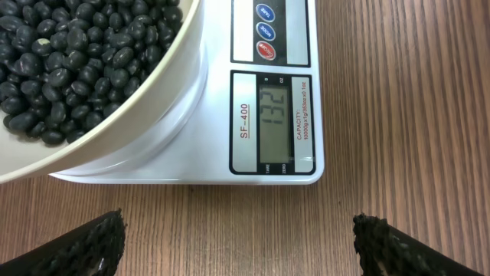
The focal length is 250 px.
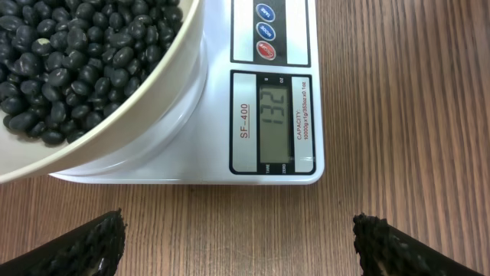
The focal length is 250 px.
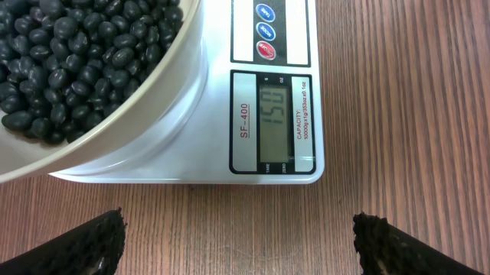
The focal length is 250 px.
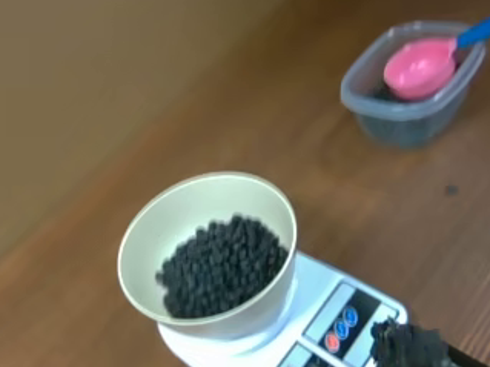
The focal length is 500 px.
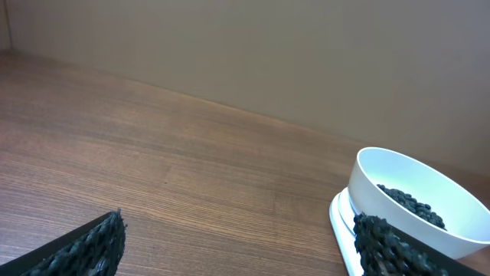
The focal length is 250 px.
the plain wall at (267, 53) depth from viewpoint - 555 mm
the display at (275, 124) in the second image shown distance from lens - 161 mm
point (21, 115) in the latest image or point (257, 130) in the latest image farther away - Point (257, 130) in the latest image
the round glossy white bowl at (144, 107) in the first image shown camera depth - 81 mm
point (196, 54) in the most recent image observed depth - 560 mm
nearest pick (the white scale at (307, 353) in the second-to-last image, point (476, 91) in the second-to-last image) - The white scale at (307, 353) in the second-to-last image
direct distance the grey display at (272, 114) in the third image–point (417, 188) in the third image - 117 mm
